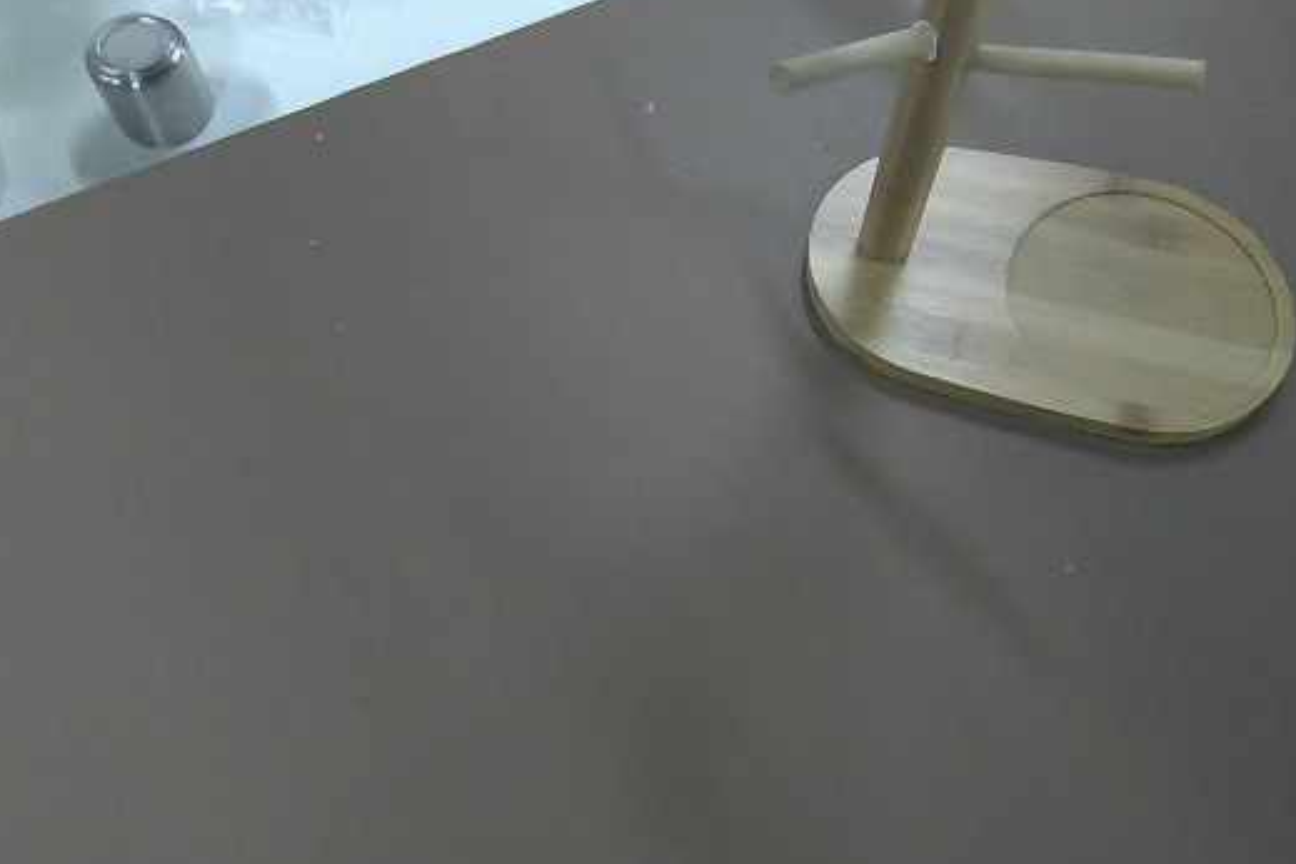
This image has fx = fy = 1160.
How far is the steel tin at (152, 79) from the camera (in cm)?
65.0
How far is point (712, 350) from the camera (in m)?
0.513
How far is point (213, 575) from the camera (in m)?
0.465
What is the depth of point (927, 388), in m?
0.505
